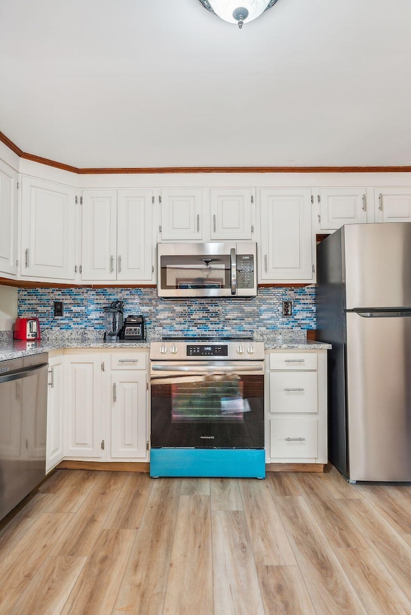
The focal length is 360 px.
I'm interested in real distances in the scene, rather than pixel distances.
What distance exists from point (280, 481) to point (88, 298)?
216cm

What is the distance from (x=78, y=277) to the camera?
298cm

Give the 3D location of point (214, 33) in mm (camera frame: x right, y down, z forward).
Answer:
(40, -1182, 1548)

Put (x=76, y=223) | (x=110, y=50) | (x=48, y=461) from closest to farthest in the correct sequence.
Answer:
(x=110, y=50)
(x=48, y=461)
(x=76, y=223)

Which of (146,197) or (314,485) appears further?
(146,197)

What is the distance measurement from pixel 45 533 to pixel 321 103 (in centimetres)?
281

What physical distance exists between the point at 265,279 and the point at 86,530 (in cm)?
210

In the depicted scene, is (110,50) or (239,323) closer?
(110,50)

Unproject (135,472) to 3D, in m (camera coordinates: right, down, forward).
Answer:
(-0.52, 1.22, 2.66)

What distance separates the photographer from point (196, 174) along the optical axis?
118 inches

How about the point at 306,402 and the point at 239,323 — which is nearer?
the point at 306,402

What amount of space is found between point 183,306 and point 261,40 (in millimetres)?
2059

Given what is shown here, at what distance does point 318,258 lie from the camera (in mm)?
3016

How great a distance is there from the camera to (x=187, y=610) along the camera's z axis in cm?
140

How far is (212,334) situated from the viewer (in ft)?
10.5

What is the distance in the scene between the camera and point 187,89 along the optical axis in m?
1.95

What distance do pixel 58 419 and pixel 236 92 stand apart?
2.40m

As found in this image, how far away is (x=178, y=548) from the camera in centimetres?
178

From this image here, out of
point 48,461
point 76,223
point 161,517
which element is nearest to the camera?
point 161,517

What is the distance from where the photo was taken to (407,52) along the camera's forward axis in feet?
5.50

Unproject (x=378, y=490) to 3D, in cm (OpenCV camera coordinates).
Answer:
(114, 121, 238)

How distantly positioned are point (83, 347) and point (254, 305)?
58.6 inches

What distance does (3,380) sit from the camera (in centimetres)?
189
